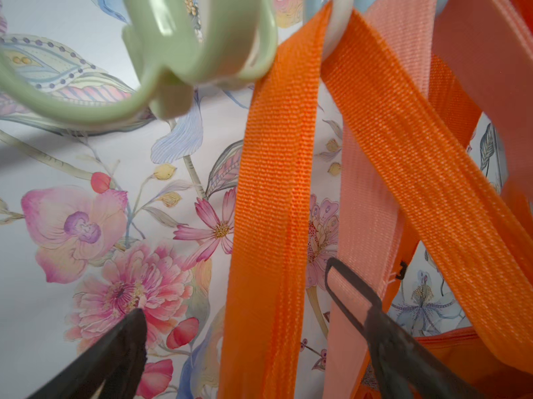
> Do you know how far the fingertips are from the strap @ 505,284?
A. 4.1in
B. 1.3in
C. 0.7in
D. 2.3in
A
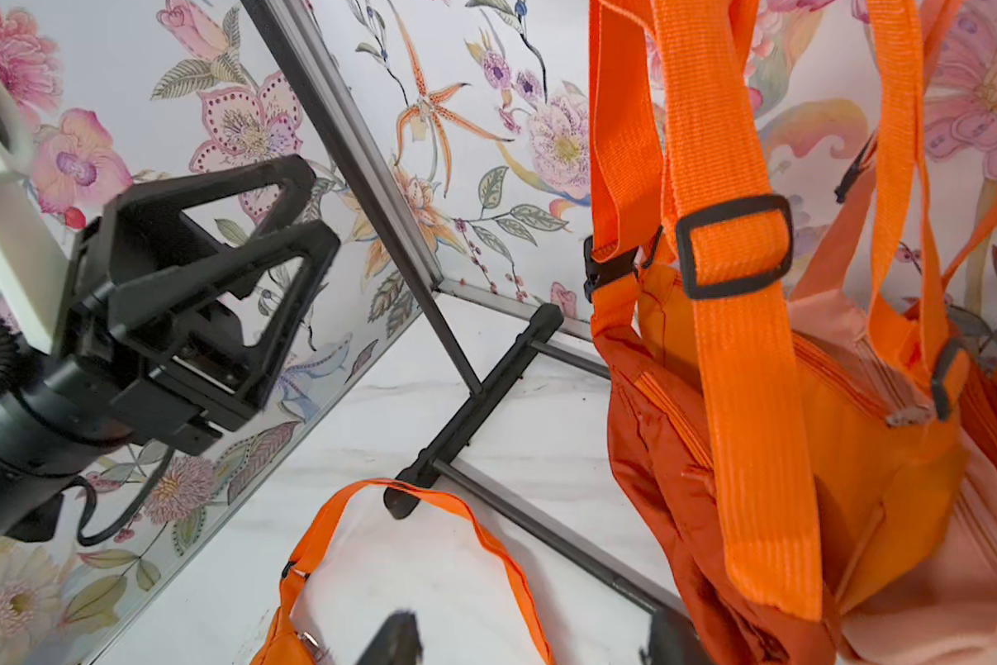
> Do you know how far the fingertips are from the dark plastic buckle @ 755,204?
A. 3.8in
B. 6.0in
B
